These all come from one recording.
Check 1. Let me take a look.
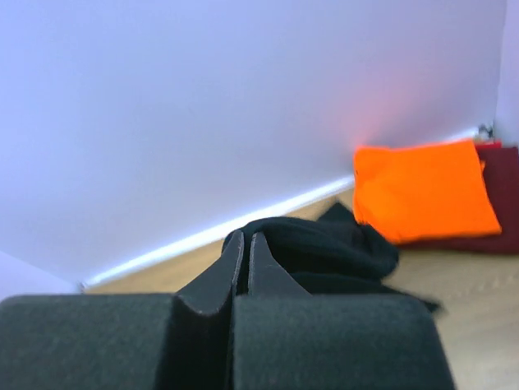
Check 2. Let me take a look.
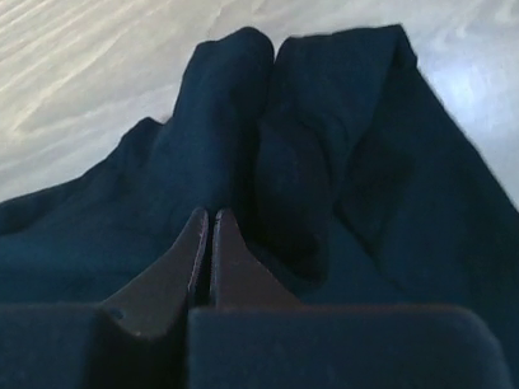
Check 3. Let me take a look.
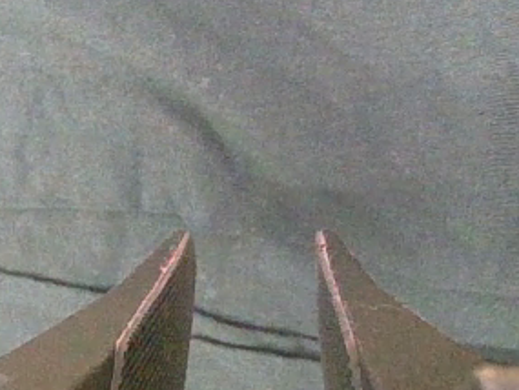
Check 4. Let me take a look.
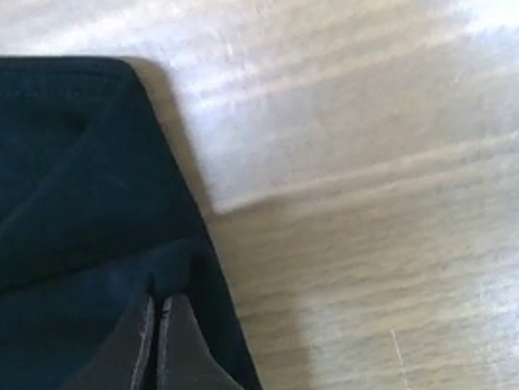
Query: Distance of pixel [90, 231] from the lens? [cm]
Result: 18.6
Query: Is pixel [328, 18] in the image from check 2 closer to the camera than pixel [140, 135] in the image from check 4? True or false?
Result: false
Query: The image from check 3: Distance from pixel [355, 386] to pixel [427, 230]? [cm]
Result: 11.2
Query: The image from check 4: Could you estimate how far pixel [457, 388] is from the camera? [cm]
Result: 19.3
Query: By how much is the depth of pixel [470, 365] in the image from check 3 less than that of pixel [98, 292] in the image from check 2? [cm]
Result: 19.9
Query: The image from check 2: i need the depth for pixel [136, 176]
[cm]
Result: 28.4
